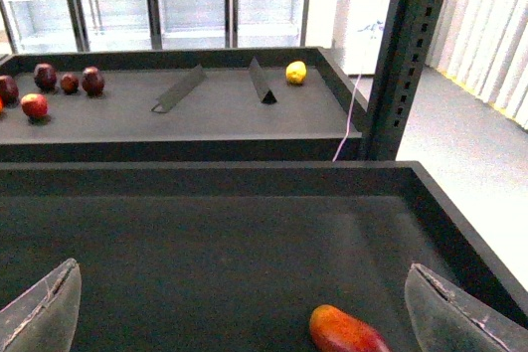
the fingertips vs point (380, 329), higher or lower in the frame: higher
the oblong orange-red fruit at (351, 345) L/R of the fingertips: right
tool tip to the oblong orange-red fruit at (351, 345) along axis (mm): 242
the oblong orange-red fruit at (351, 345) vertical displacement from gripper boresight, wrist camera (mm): 334 down
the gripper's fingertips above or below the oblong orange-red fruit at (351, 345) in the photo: above
